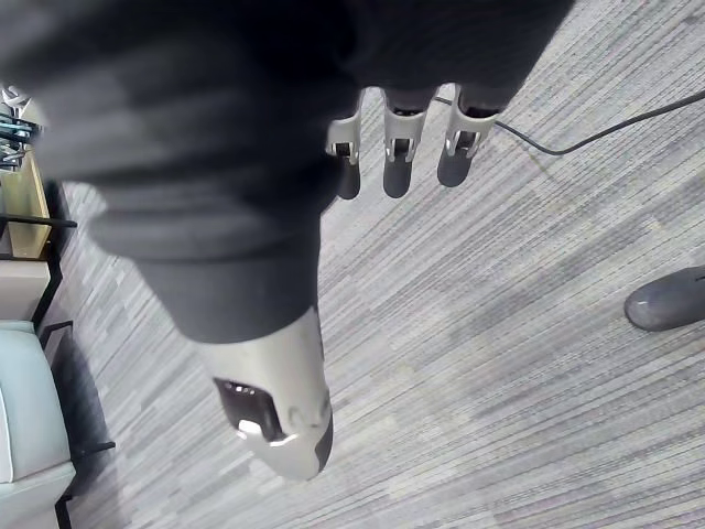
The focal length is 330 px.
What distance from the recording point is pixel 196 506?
3.388ft

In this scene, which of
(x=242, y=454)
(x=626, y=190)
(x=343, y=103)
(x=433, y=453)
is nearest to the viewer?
(x=343, y=103)

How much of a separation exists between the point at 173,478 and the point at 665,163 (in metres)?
1.460

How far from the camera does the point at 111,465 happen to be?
1381 millimetres

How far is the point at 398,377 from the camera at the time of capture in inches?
25.12

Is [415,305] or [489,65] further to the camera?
[415,305]

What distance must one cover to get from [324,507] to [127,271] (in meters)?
1.124

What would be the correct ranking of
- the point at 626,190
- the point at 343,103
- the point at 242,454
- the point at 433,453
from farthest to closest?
the point at 242,454
the point at 433,453
the point at 626,190
the point at 343,103

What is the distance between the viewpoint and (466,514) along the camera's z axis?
0.559 metres

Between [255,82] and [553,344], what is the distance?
575 millimetres

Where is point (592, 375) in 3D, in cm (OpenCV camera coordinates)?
(35.1, 14.0, 47.2)

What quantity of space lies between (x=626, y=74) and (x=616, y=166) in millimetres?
134

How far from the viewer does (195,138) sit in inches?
1.69

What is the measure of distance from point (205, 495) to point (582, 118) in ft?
4.230

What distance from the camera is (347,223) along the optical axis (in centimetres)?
72.3

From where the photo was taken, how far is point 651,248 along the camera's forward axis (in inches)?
17.53

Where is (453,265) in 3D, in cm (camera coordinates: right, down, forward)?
(19.3, -2.1, 58.9)

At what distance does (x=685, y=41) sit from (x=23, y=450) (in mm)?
1957

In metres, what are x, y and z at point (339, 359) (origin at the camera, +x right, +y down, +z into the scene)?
(-0.009, 0.180, 0.722)

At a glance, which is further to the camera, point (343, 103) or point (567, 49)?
point (567, 49)

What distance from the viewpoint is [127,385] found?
1.302m

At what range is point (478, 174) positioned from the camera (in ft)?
1.887

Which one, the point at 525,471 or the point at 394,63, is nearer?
the point at 394,63
